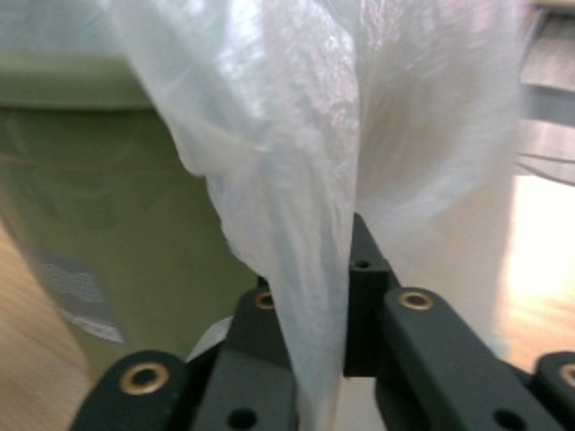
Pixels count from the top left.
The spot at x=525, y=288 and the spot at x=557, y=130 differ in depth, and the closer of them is the spot at x=525, y=288.
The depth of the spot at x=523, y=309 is 29.0 centimetres.
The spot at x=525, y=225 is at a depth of 38.0 centimetres.
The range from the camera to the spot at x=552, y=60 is 352.8 centimetres.
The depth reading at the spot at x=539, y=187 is 44.0 centimetres.
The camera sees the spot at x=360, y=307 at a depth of 8.0 centimetres.
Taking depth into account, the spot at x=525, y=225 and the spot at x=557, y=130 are 229.0 centimetres apart.
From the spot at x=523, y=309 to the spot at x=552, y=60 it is 419.8 centimetres.
